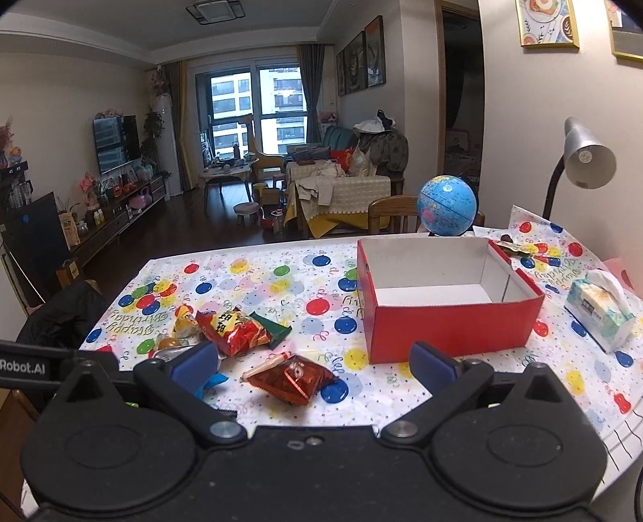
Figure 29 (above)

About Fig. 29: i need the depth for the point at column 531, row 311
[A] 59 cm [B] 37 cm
B
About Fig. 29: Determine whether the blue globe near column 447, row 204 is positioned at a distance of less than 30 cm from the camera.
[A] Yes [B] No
B
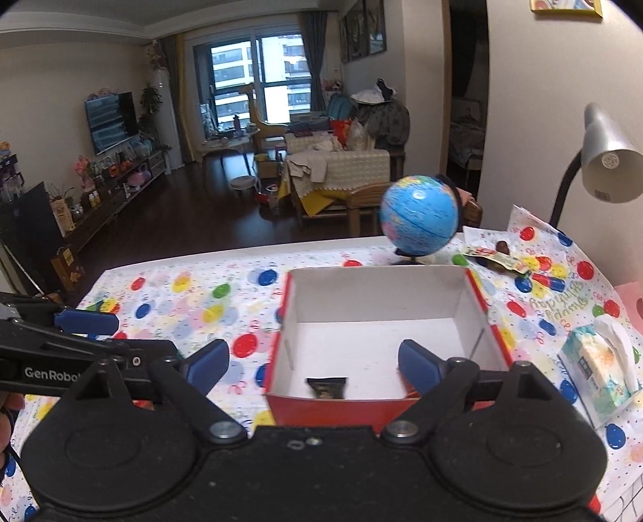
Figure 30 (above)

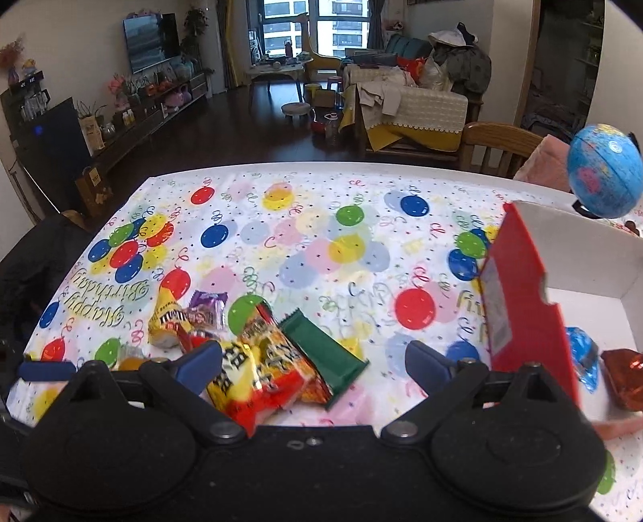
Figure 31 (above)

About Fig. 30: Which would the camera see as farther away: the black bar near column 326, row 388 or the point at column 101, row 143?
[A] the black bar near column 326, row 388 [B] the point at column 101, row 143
B
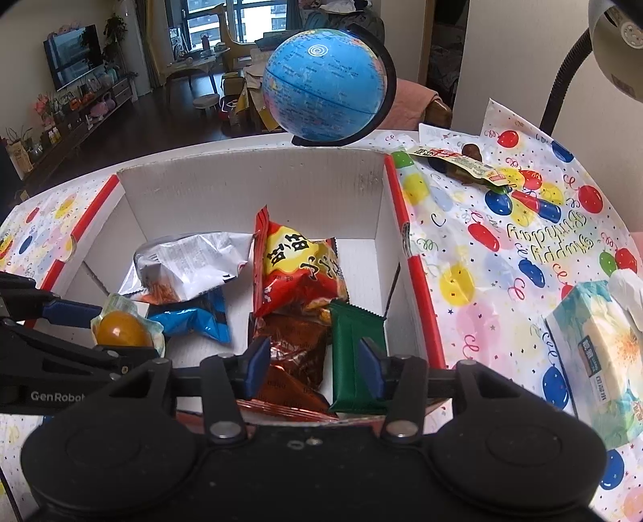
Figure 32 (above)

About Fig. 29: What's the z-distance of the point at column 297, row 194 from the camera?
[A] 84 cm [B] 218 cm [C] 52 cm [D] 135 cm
B
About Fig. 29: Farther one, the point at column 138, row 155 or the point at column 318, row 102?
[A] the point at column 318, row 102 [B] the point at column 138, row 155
A
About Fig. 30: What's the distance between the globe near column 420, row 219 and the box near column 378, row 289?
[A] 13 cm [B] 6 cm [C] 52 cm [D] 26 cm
A
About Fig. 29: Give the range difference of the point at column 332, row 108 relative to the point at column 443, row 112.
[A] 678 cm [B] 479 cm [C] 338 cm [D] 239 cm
D
